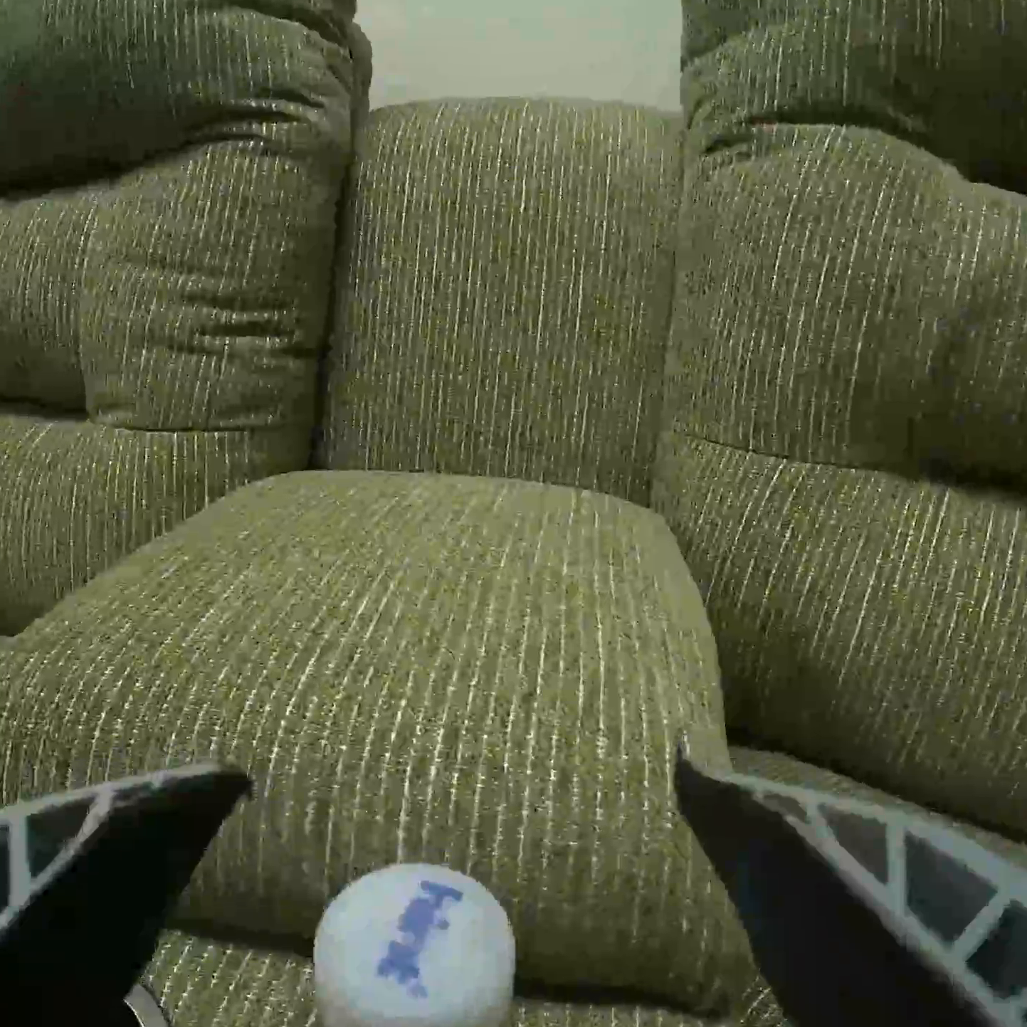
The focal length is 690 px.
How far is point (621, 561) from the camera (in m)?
0.359
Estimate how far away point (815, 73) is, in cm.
40.0
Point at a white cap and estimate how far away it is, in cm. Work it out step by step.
Pixel: (415, 944)
Edge pixels: (314, 972), (513, 972)
Apparent size = 513 - 314 = 199 px
True size ~ 3.3 cm
Distance = focal length * true size / apparent size = 690 * 3.3 / 199 = 11.4 cm
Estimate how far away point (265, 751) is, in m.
0.231
